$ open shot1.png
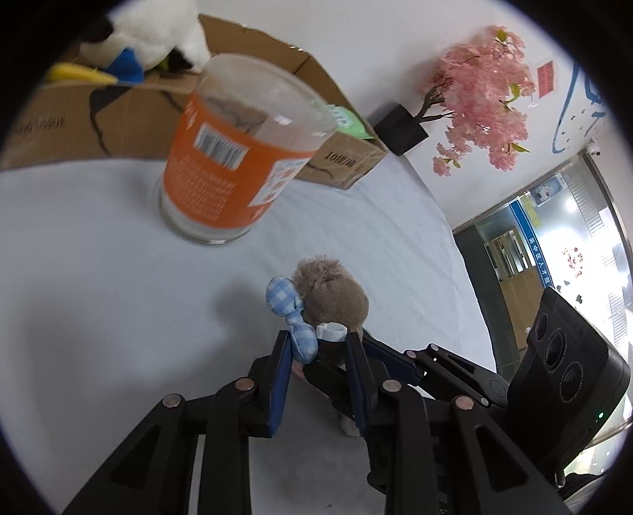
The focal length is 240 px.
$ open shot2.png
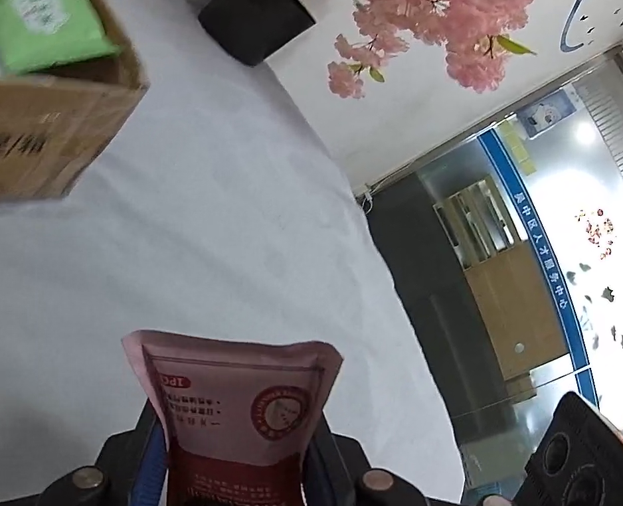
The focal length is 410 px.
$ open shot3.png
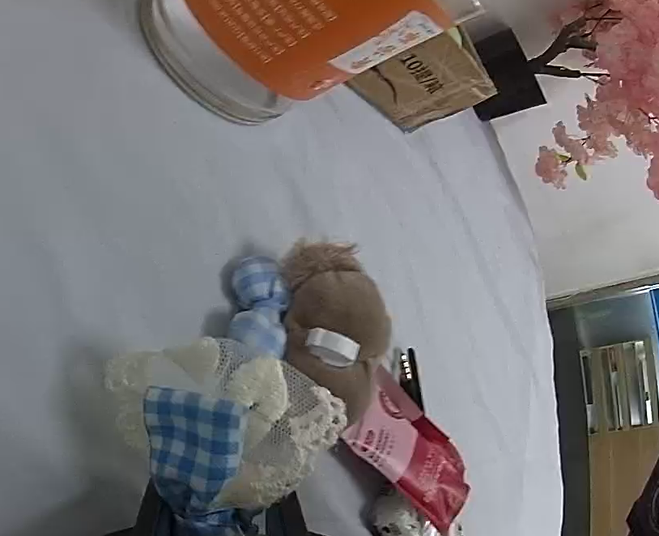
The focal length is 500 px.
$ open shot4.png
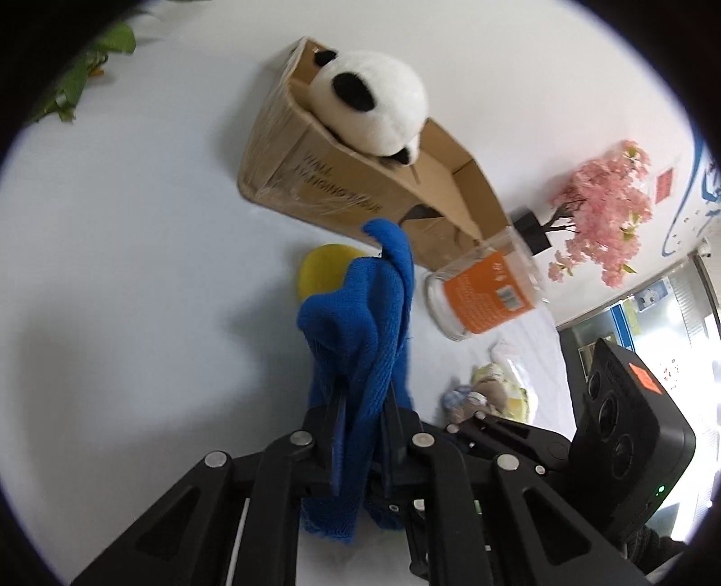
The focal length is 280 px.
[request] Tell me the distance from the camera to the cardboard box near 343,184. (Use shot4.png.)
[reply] about 18.5 centimeters
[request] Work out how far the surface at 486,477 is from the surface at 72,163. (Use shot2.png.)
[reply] about 290.9 centimeters
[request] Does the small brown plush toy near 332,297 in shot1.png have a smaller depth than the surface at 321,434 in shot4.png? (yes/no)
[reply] no
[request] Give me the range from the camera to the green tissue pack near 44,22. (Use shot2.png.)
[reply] about 15.2 centimeters
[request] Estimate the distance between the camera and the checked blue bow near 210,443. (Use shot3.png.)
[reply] about 9.1 centimeters
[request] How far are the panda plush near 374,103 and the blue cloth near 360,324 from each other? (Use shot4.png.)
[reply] about 25.4 centimeters
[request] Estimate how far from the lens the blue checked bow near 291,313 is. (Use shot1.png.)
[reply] about 12.3 centimeters
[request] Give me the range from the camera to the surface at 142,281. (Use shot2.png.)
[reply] about 20.8 centimeters
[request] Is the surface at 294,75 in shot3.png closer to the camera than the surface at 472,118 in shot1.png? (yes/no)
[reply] yes
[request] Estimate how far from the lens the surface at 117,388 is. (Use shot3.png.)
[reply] about 10.1 centimeters
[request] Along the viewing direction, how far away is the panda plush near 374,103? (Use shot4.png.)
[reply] about 23.0 centimeters
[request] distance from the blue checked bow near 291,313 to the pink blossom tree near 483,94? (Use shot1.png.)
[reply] about 53.8 centimeters
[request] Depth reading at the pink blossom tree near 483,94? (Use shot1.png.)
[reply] about 29.9 centimeters
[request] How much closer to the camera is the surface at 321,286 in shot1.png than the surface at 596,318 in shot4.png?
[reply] 167.0 centimeters
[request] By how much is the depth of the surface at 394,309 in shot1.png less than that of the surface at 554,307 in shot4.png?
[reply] 130.0 centimeters
